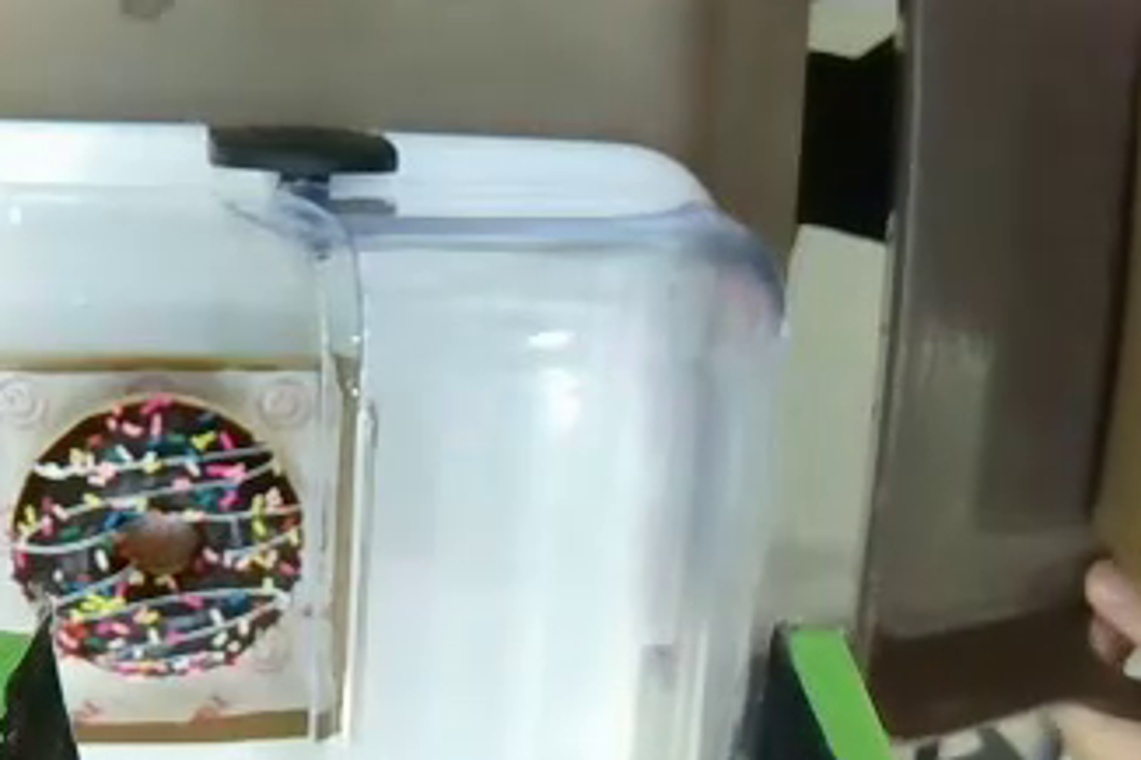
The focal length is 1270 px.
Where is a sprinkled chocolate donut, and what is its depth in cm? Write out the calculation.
Location: (155, 523)
Endpoints: (15, 535), (299, 535)
Apparent size = 299 - 15 = 284 px
Physical size ≈ 9.0 cm
Depth = focal length · physical size / apparent size = 1270 · 9.0 / 284 = 40.2 cm
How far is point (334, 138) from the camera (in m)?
0.353
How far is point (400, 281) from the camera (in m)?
0.420
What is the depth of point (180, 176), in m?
0.383
